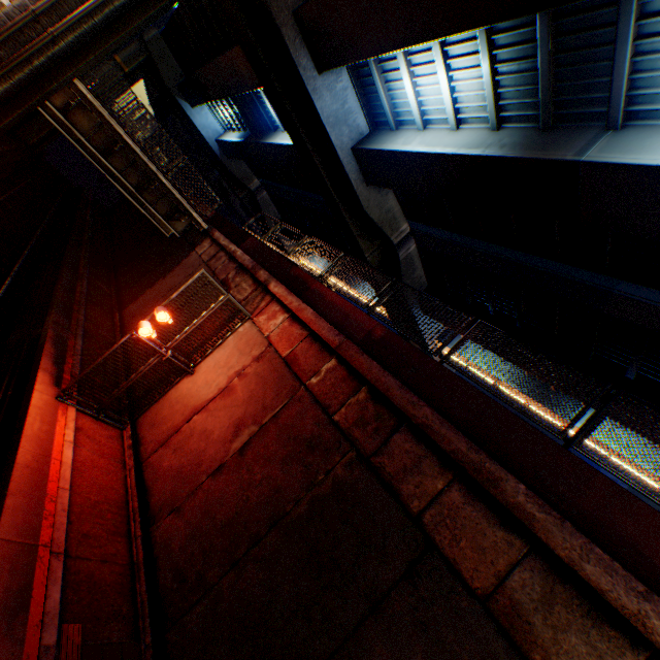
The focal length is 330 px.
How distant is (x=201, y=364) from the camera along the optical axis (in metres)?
10.2

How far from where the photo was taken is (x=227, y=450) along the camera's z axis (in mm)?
7582

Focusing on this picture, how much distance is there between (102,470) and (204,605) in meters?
4.13

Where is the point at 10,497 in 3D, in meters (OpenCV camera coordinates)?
(-5.49, 2.88, 5.68)

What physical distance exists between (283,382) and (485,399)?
4.49 meters

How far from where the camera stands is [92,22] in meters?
10.6

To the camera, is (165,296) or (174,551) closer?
(174,551)

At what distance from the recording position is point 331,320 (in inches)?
348

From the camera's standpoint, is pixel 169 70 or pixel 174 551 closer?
pixel 174 551

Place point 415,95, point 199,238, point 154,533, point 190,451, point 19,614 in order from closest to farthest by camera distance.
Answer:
point 19,614 < point 154,533 < point 190,451 < point 415,95 < point 199,238

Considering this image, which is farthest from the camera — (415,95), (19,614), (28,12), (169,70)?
(169,70)

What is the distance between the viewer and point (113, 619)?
18.2 ft

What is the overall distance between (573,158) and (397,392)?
26.5ft

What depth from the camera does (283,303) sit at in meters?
10.0

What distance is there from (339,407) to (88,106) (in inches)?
609

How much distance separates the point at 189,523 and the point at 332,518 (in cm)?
335

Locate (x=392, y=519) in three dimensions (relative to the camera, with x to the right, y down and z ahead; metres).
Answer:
(0.97, 2.95, 5.14)

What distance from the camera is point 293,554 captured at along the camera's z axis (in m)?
5.51

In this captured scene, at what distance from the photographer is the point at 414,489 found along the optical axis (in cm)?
521

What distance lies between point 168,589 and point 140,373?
5.37 meters

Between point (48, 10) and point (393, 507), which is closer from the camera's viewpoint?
point (393, 507)

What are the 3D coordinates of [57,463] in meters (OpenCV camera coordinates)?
(-5.74, 2.81, 6.94)

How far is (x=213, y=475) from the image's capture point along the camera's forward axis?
7.31 meters
